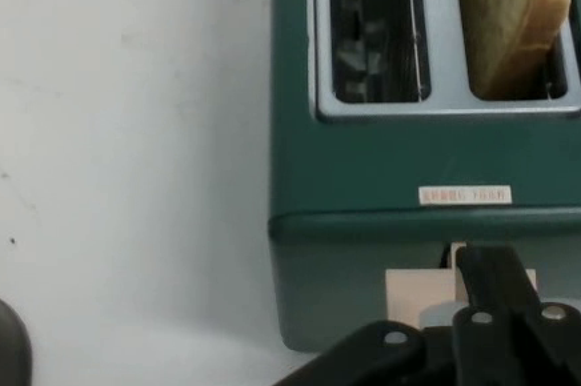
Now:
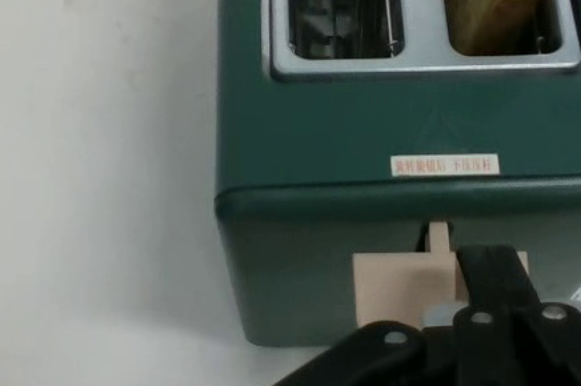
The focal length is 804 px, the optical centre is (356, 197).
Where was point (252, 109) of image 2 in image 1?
[301, 146]
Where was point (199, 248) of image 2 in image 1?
[241, 262]
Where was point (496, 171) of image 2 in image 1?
[509, 200]
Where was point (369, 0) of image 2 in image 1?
[398, 44]
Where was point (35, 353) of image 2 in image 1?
[95, 355]
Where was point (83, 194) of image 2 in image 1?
[137, 213]
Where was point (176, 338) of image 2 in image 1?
[220, 344]
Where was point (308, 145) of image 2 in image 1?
[348, 177]
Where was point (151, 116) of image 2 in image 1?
[198, 142]
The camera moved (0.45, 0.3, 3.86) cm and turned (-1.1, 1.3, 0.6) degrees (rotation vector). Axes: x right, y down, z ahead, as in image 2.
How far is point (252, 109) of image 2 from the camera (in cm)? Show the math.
Same point in image 1: (301, 146)
Lens distortion: small
Corrected for the turn = (301, 146) rotated by (1.1, -1.3, -0.6) degrees = (282, 131)
Disparity in x = 282 - 252 = 30 px
Pixels from centre = 282 - 356 = -74 px
Depth = (focal length * move right - pixels from centre * move ahead) / disparity = (804 * 0.45 - (-74) * 3.86) / 30 = (361.8 - (-285.64)) / 30 = 647.44 / 30 = 21.6 cm
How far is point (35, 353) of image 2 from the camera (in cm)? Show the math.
Same point in image 1: (95, 355)
Lens distortion: small
Corrected for the turn = (95, 355) rotated by (1.1, -1.3, -0.6) degrees = (77, 343)
Disparity in x = 77 - 35 = 42 px
Pixels from centre = 77 - 356 = -279 px
Depth = (focal length * move right - pixels from centre * move ahead) / disparity = (804 * 0.45 - (-279) * 3.86) / 42 = (361.8 - (-1076.94)) / 42 = 1438.74 / 42 = 34.3 cm
